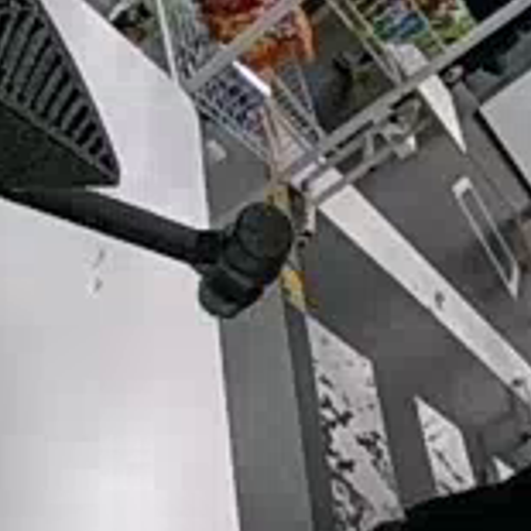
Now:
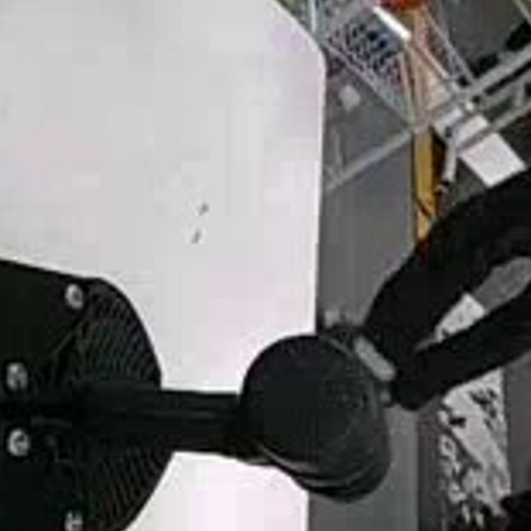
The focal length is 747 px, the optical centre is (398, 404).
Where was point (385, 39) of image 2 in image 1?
[246, 93]
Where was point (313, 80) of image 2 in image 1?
[188, 131]
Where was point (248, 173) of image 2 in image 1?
hidden
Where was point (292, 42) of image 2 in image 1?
[164, 96]
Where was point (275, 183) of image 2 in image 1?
hidden
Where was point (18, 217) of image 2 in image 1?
out of view
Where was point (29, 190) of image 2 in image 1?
out of view
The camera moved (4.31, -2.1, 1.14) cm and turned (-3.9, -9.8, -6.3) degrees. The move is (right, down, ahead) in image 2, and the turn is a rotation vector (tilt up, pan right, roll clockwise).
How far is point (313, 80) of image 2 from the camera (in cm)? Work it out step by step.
Same point in image 1: (188, 131)
Lens distortion: small
Corrected for the turn = (188, 131) rotated by (3.9, 9.8, 6.3) degrees = (350, 66)
Disparity in x = 350 - 313 = 37 px
Pixels from centre = 350 - 398 = -48 px
Depth = (focal length * move right - pixels from centre * move ahead) / disparity = (747 * 4.31 - (-48) * 1.14) / 37 = (3219.57 - (-54.72)) / 37 = 3274.29 / 37 = 88.5 cm
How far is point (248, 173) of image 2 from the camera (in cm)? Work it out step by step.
Same point in image 1: hidden, so can't triangulate
Estimated depth ~ 71.7 cm
